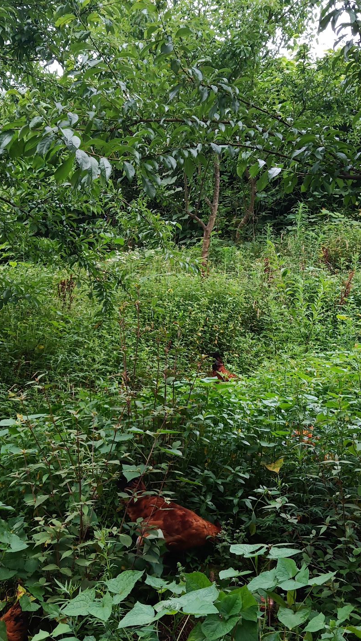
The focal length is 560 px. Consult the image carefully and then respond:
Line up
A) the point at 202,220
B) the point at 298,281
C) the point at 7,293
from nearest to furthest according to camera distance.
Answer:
the point at 7,293, the point at 298,281, the point at 202,220

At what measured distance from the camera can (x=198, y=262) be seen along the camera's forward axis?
6454 mm

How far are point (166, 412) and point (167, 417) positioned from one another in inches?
1.5

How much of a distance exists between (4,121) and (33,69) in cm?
241

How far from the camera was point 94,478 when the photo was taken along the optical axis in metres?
2.38

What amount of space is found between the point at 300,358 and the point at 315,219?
6779 mm

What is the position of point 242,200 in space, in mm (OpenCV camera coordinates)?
(1345, -2606, 12331)

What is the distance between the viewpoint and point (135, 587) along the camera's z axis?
2.15m

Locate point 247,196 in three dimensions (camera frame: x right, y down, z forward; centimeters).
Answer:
(138, -254, 1167)

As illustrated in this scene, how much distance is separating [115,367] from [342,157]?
242cm

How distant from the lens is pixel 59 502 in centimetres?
237

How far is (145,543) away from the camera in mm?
2132

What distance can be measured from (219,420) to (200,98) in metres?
1.48

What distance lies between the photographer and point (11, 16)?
331 centimetres

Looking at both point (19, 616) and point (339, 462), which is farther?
point (339, 462)

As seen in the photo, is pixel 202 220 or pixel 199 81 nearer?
pixel 199 81

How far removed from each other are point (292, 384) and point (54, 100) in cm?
216

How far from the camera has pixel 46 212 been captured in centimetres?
414

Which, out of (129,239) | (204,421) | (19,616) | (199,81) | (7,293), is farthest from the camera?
(129,239)

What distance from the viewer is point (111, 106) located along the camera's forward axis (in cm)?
216

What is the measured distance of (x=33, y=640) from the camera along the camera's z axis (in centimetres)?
167

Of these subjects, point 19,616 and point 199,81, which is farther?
point 199,81

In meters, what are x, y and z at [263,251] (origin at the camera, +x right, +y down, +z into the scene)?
(1.31, -1.09, 8.98)
